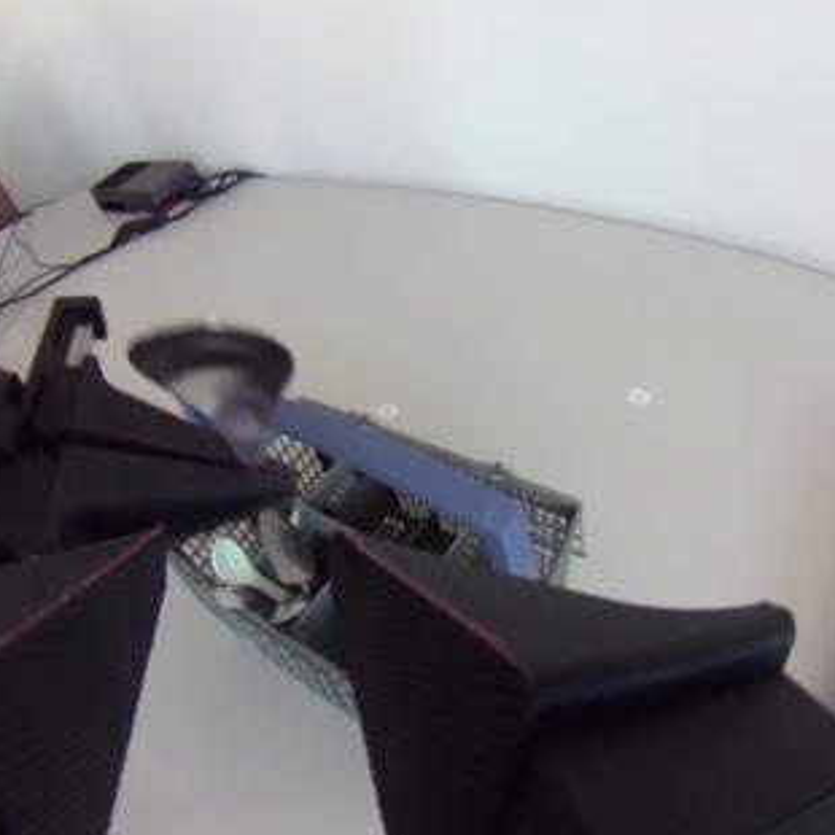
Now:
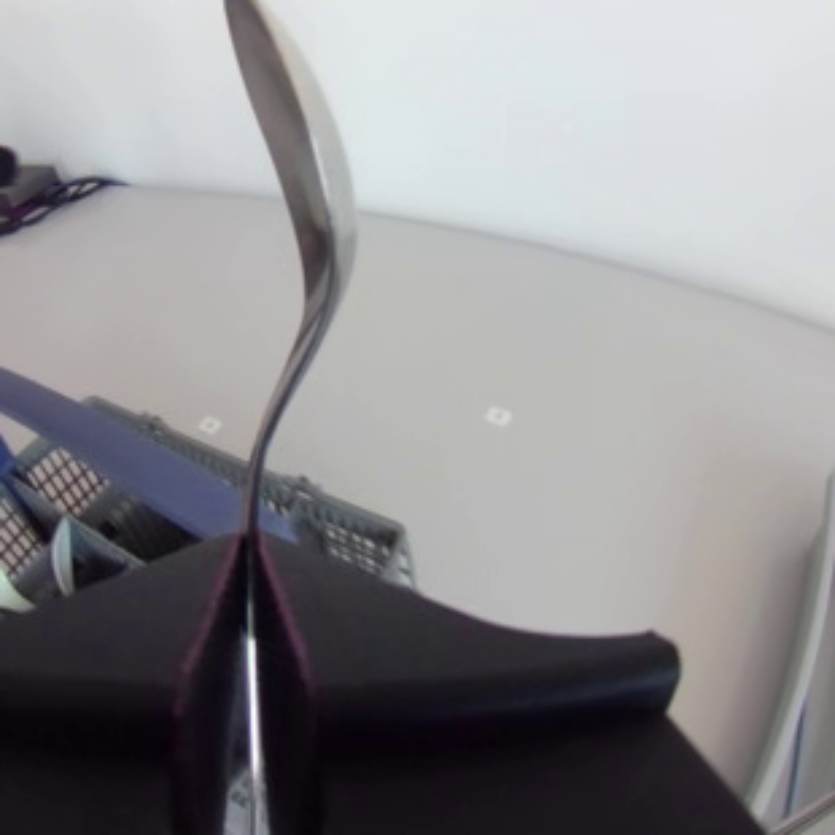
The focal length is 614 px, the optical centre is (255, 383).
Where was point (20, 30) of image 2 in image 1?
[142, 34]
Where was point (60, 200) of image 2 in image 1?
[202, 194]
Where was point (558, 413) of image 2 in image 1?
[689, 391]
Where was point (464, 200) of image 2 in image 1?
[593, 187]
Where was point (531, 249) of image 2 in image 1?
[657, 232]
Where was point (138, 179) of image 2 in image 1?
[278, 170]
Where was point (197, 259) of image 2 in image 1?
[351, 251]
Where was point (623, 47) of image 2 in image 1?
[729, 44]
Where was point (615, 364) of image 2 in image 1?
[736, 344]
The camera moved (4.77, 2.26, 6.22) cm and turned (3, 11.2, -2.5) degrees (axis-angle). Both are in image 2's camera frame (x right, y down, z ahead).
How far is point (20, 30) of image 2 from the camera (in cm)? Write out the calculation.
Same point in image 1: (142, 34)
Lens distortion: too large to triangulate
Estimated depth ~ 91.6 cm
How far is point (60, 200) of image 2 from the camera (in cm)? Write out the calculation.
Same point in image 1: (202, 194)
Lens distortion: too large to triangulate
Estimated depth ~ 100.2 cm
